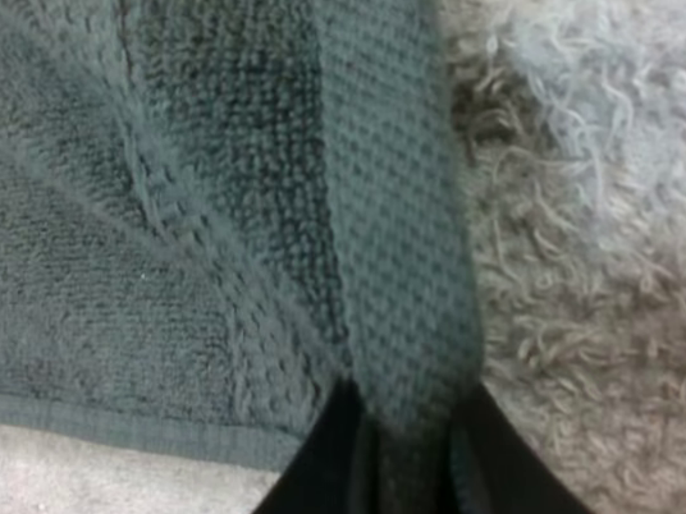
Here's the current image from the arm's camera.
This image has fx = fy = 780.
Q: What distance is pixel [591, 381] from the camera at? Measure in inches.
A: Looks like 4.5 inches.
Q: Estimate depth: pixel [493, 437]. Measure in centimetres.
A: It's roughly 7.8 centimetres from the lens.
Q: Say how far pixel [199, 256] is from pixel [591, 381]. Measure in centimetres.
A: Around 7.0 centimetres.
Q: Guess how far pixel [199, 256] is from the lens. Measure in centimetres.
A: Close to 14.1 centimetres.
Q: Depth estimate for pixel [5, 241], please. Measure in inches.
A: Looks like 7.2 inches.
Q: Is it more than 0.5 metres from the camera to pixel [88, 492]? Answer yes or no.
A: No
